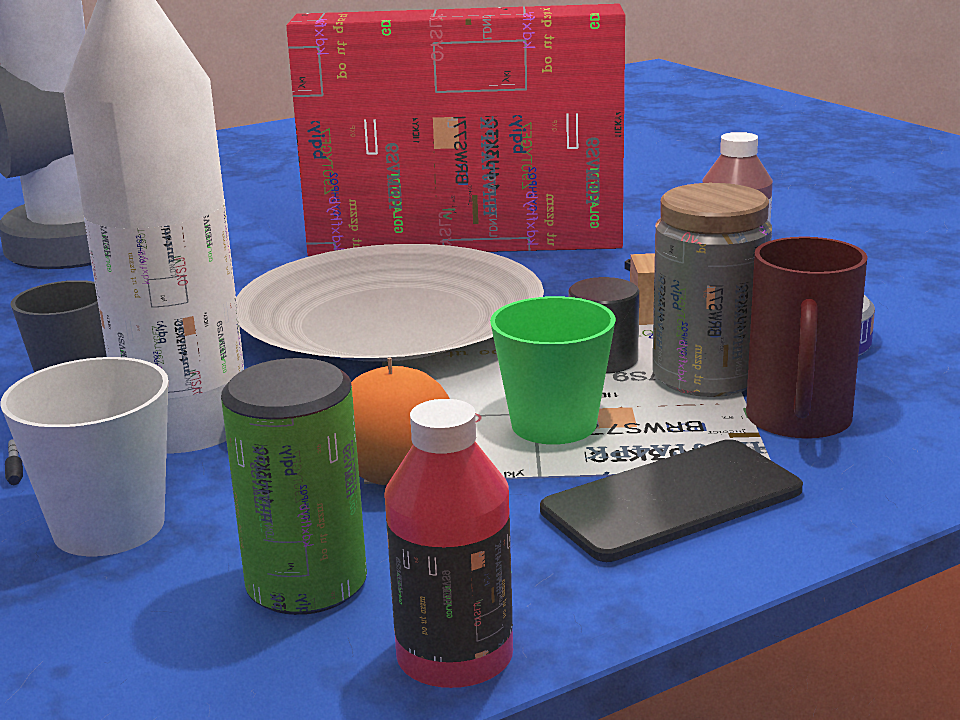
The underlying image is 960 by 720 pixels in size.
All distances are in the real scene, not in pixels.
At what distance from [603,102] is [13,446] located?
0.573 metres

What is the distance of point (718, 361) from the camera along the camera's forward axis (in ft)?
2.924

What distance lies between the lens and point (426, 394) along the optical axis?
0.784 meters

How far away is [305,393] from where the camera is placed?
0.654 meters

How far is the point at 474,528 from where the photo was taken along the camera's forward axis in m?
0.599

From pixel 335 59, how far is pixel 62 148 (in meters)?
0.261

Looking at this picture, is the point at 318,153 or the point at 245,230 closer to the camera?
the point at 318,153

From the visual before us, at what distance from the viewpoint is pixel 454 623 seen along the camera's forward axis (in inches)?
24.27

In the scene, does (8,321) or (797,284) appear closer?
(797,284)

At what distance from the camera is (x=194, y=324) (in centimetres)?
83.2

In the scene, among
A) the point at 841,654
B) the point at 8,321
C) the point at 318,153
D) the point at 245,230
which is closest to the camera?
the point at 8,321

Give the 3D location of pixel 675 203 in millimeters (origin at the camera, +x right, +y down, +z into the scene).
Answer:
(130, -104, 875)

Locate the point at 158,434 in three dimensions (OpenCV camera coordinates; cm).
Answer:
(-18.2, 4.2, 74.2)

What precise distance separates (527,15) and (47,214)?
18.59 inches

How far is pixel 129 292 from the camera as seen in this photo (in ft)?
2.681

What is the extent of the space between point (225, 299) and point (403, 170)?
36.0 cm

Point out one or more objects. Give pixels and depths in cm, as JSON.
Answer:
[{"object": "box", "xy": [461, 127], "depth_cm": 115.4}, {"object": "plate", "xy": [383, 301], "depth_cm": 108.3}]

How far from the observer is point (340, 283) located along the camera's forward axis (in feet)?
3.645
